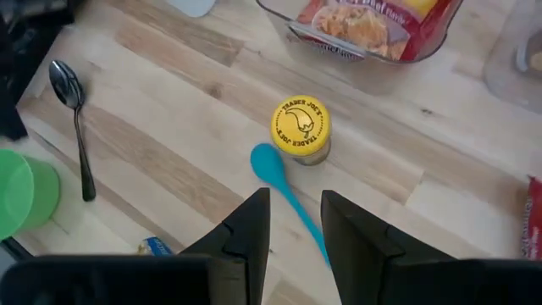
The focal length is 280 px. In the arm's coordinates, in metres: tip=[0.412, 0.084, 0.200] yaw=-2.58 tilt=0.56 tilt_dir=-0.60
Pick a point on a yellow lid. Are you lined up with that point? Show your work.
Yellow lid: at (301, 122)
Where the gripper would land: (326, 197)
Offset right in the image ~ -0.011 m
Offset up in the image ~ 0.059 m
Image right, in the arm's axes = (cos(yaw), sin(yaw)) = (cos(-2.58), sin(-2.58)) = (-0.846, -0.533)
Image up, in the arm's axes = (-sin(yaw), cos(yaw)) = (0.533, -0.846)
Move = offset right * image right + offset up * image up = -0.011 * (-0.846, -0.533) + 0.059 * (0.533, -0.846) = (0.041, -0.044) m
Goal = tip + move = (0.412, 0.084) + (0.041, -0.044) = (0.453, 0.040) m
Length of the move = sqrt(0.041**2 + (-0.044)**2) = 0.060 m
Lined up (within 0.02 m)? 0.060 >= 0.02, so no
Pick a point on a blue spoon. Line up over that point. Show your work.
Blue spoon: at (266, 159)
Where the gripper would land: (326, 197)
Offset right in the image ~ -0.067 m
Offset up in the image ~ 0.043 m
Image right, in the arm's axes = (cos(yaw), sin(yaw)) = (cos(-2.58), sin(-2.58)) = (-0.846, -0.533)
Image up, in the arm's axes = (-sin(yaw), cos(yaw)) = (0.533, -0.846)
Move = offset right * image right + offset up * image up = -0.067 * (-0.846, -0.533) + 0.043 * (0.533, -0.846) = (0.080, -0.001) m
Goal = tip + move = (0.412, 0.084) + (0.080, -0.001) = (0.492, 0.083) m
Length of the move = sqrt(0.080**2 + (-0.001)**2) = 0.080 m
Lined up already (within 0.02 m)? 0.080 >= 0.02, so no
